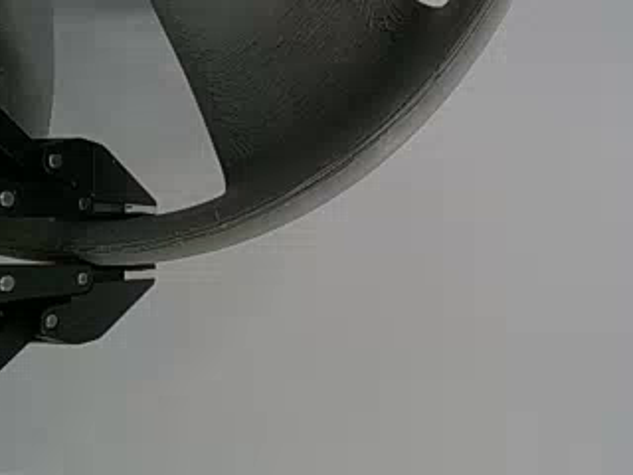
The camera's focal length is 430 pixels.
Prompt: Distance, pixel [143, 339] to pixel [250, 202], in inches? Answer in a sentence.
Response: The distance separating pixel [143, 339] and pixel [250, 202] is roughly 6.1 in.

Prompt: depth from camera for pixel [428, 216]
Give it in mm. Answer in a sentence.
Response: Looking through the camera, pixel [428, 216] is about 250 mm away.

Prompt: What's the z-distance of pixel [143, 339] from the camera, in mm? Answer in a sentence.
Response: Pixel [143, 339] is at a depth of 237 mm.

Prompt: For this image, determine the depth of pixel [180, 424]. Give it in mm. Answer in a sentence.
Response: Pixel [180, 424] has a depth from the camera of 238 mm.

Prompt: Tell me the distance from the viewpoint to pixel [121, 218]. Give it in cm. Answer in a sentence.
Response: Pixel [121, 218] sits 13.7 cm from the camera.

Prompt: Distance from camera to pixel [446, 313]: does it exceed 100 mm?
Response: yes

